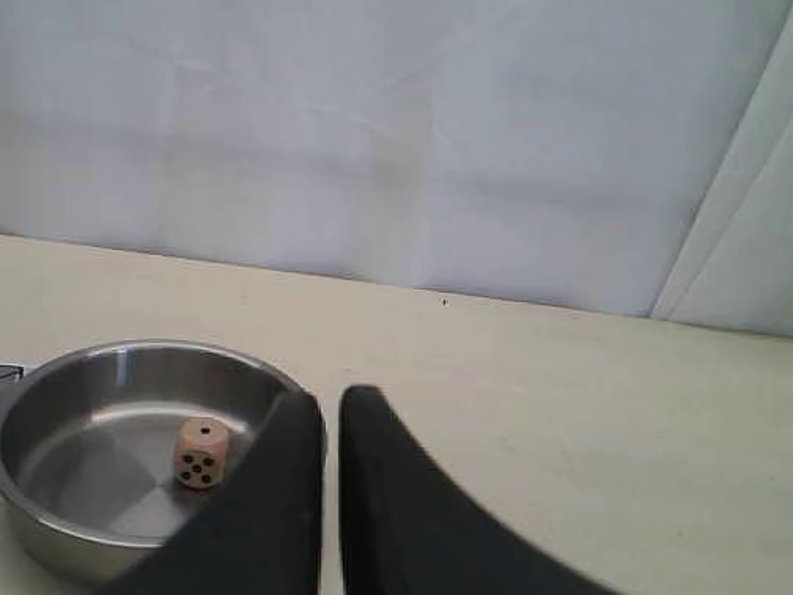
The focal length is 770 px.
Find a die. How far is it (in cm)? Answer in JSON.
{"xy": [202, 450], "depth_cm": 42.6}
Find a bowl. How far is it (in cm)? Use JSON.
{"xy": [63, 540], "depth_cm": 34.1}
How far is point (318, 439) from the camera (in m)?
0.100
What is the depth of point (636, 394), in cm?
60.2
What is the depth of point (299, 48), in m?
0.638
